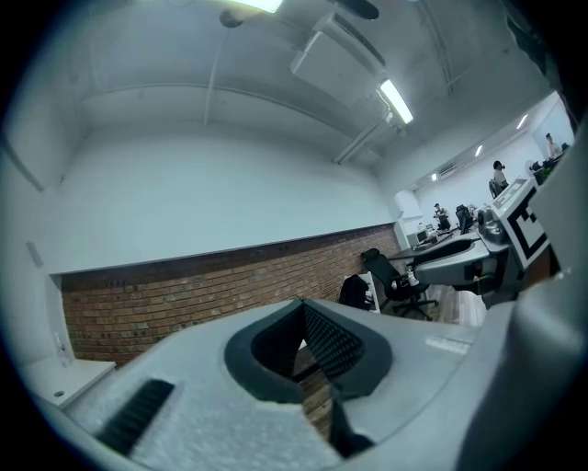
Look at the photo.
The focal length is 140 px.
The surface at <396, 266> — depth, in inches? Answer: approximately 102 inches
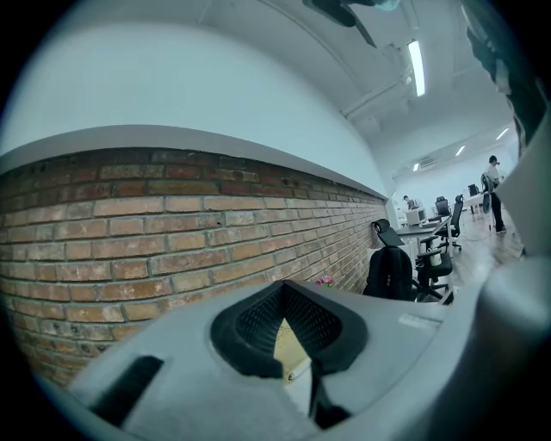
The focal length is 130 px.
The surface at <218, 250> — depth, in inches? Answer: approximately 15 inches
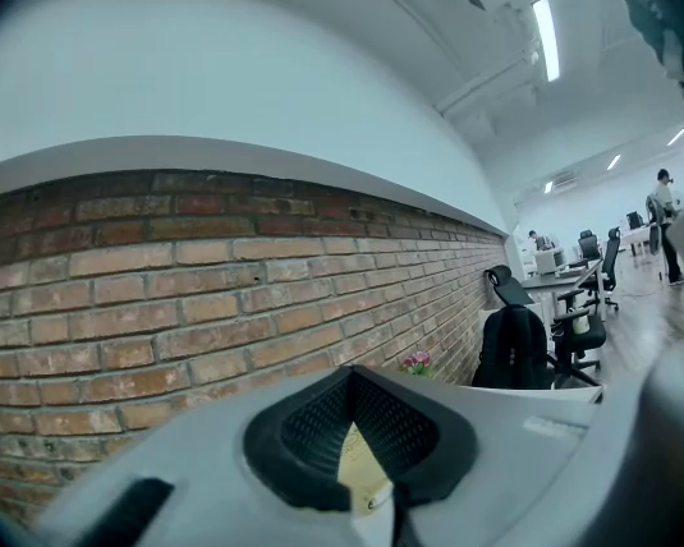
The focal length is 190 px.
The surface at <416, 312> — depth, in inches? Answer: approximately 28 inches
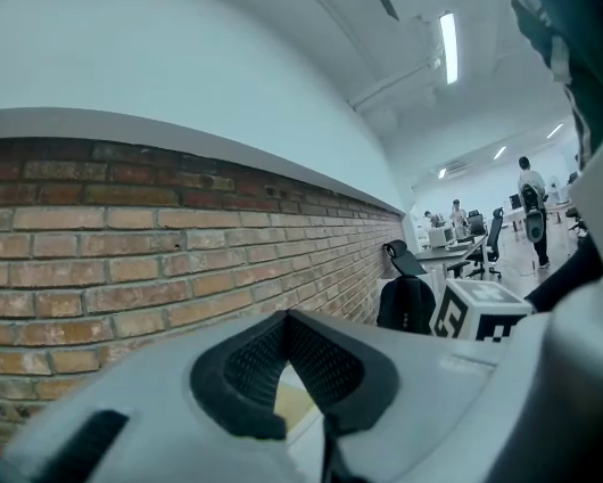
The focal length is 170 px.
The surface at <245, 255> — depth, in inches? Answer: approximately 19 inches
